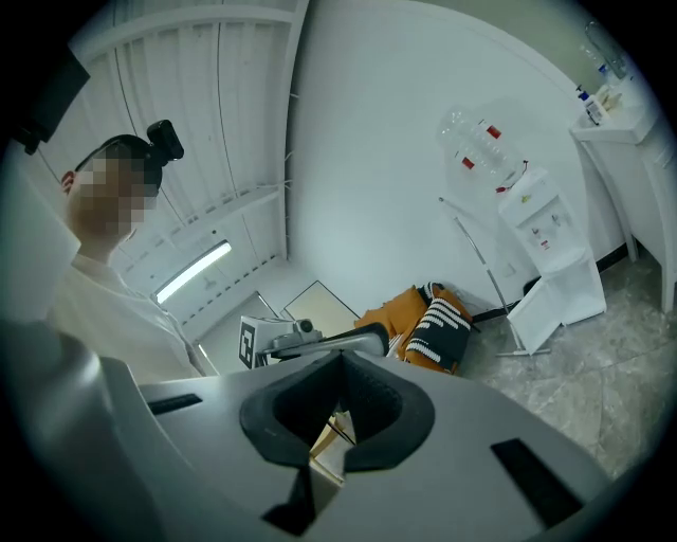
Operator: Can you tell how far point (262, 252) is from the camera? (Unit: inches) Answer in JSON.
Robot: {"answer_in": 122.4}
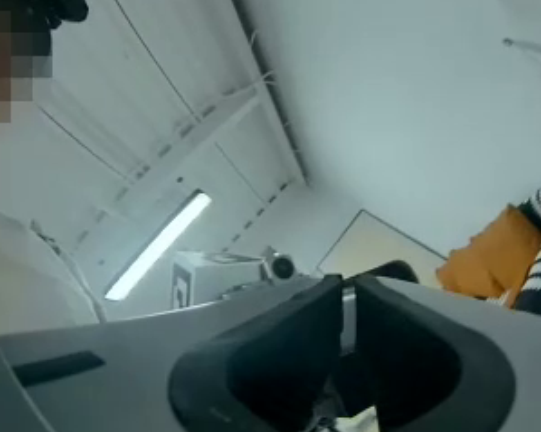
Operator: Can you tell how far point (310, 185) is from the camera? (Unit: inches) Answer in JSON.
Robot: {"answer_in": 154.4}
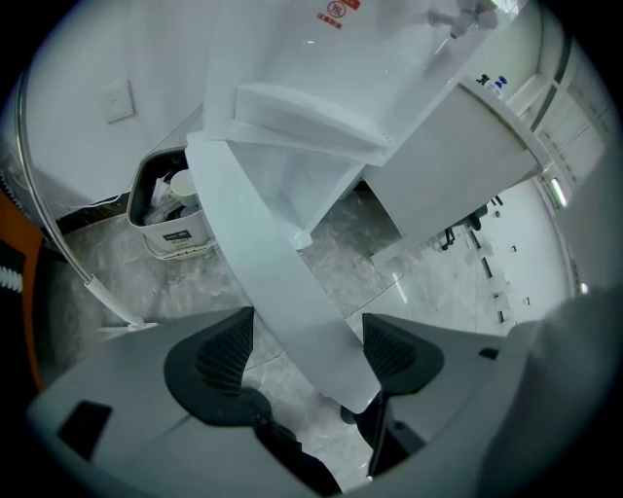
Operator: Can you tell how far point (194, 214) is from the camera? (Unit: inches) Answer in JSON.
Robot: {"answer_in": 9.6}
